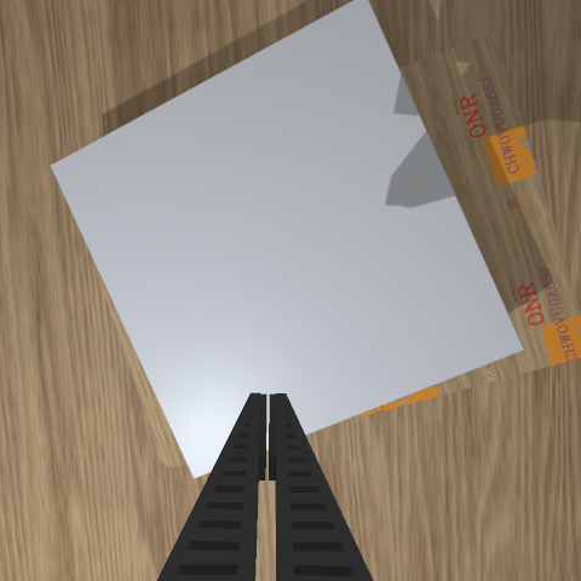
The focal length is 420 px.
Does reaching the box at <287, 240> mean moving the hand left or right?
right
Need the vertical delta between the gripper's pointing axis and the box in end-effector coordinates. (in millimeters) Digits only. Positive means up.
24
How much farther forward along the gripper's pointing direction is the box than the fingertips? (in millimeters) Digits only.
138
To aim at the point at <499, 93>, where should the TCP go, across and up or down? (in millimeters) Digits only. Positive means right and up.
(172, 114)
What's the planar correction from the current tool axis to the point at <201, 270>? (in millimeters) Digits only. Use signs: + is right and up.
(-46, 3)
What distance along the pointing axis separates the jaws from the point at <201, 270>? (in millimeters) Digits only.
138
